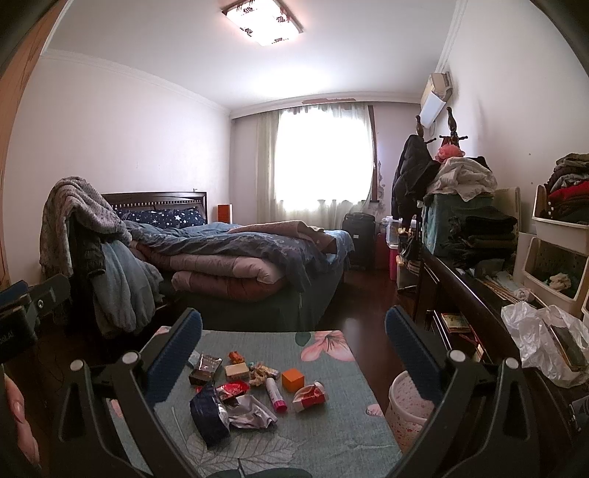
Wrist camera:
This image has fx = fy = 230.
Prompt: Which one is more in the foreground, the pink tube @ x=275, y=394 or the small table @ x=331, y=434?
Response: Between the pink tube @ x=275, y=394 and the small table @ x=331, y=434, the one closer to the camera is the small table.

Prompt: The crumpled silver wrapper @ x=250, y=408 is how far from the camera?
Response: From the lens, the crumpled silver wrapper @ x=250, y=408 is about 32.7 cm away.

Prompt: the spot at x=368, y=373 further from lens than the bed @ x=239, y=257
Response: yep

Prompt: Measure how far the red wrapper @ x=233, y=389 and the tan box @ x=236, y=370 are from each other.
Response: The red wrapper @ x=233, y=389 and the tan box @ x=236, y=370 sit about 5.8 cm from each other.

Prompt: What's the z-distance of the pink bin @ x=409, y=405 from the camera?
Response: Relative to the camera, the pink bin @ x=409, y=405 sits at a depth of 53.6 cm.

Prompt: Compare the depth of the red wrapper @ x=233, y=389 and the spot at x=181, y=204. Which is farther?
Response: For the red wrapper @ x=233, y=389 versus the spot at x=181, y=204, the deeper object is the spot at x=181, y=204.

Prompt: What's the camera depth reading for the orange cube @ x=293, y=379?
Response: The distance from the camera to the orange cube @ x=293, y=379 comes out to 40.3 cm.

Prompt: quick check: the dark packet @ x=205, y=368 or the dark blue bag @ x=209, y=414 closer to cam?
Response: The dark packet @ x=205, y=368 and the dark blue bag @ x=209, y=414 differ in depth, and the closer of them is the dark blue bag.

